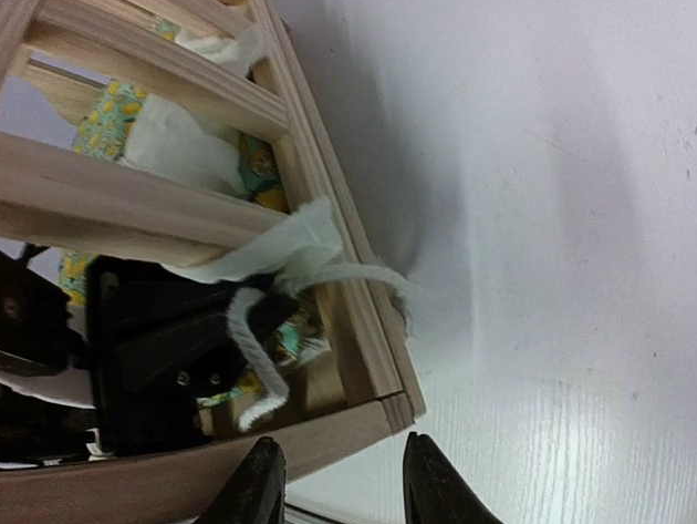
### In three-dimensional space, how far apart are the surface at (584, 330) and the surface at (148, 409)?
0.245 m

### Which is the more distant of the surface at (156, 483) and the surface at (283, 173)?
the surface at (283, 173)

### Kindly provide the distance between the surface at (156, 483) and the surface at (100, 199).
0.076 m

### Can you tell how far the surface at (100, 199) is from the camera?
0.090 m

### Is the surface at (584, 330) out past 0.1 m from the camera? (yes/no)
yes

### Which is closest to the camera between the surface at (230, 466) and the surface at (148, 409)?
the surface at (230, 466)

### Work out how far the surface at (183, 312) is from the camera's viewpoint.
0.138 m

